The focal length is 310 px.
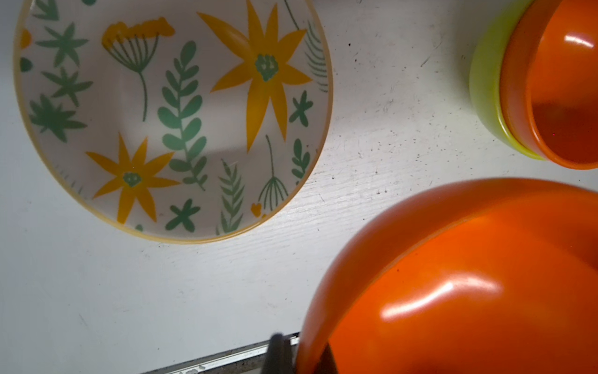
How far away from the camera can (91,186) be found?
134 mm

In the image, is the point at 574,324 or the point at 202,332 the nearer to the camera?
the point at 574,324

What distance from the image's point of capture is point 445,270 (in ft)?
0.414

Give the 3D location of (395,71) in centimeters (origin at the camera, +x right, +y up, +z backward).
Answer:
(7.2, 8.2, -23.3)

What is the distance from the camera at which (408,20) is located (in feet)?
0.733

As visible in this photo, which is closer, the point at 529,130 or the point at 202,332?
the point at 529,130

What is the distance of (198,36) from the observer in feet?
0.523

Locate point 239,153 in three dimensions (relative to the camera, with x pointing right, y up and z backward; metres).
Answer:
(-0.033, 0.018, -0.175)

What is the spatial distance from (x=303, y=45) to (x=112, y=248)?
19.8 centimetres

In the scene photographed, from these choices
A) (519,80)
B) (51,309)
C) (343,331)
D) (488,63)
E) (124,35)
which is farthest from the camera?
(51,309)

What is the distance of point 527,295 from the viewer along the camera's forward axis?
0.123 metres

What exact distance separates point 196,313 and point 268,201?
0.163m

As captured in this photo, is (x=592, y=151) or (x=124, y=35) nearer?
(x=124, y=35)

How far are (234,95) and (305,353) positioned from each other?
131mm

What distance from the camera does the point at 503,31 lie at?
0.190m

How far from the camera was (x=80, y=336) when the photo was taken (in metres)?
0.252

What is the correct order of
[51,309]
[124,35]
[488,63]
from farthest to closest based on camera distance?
[51,309] > [488,63] > [124,35]

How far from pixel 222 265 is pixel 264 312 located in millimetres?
56

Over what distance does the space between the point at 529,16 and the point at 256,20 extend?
15.4 centimetres

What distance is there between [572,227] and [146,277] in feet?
0.845

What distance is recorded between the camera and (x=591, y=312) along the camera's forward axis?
0.379ft

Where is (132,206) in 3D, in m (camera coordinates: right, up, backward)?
(-0.074, -0.008, -0.141)

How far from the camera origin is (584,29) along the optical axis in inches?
8.04
